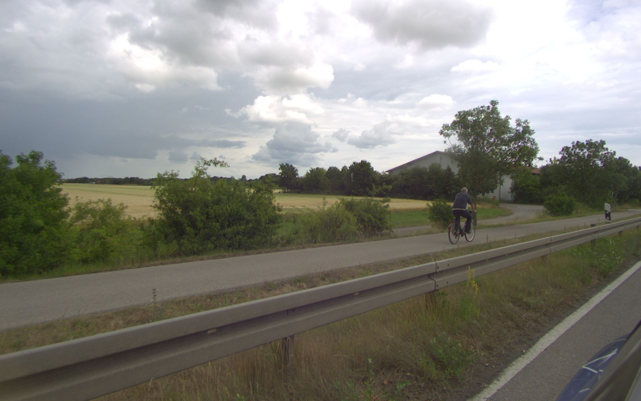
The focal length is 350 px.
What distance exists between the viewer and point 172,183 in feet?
30.3

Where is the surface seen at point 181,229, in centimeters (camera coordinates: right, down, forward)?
(-388, 79, 957)

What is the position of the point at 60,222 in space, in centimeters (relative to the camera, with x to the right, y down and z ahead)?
(-577, 46, 759)

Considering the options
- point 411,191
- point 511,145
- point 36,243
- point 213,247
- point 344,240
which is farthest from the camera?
point 411,191

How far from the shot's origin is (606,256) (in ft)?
22.2

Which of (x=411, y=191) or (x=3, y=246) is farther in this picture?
(x=411, y=191)

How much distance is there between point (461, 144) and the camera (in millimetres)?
20261

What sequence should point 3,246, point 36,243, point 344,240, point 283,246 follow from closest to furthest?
point 3,246, point 36,243, point 283,246, point 344,240

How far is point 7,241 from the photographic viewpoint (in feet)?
21.1

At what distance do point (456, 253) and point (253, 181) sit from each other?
5.99 meters

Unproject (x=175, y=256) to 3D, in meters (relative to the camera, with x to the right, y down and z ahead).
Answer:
(-3.62, 1.32, 8.55)

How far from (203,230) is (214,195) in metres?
1.30

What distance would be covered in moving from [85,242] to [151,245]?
1.52m

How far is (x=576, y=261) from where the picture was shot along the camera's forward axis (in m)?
6.56

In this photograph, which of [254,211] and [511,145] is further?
[511,145]

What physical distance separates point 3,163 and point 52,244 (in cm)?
178

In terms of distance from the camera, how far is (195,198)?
358 inches

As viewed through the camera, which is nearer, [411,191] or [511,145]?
[511,145]

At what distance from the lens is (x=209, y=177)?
394 inches

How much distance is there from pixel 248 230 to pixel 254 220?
34 centimetres

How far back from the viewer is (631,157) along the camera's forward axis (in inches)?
2308

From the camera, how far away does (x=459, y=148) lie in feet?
64.7

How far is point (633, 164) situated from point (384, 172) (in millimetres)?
41072
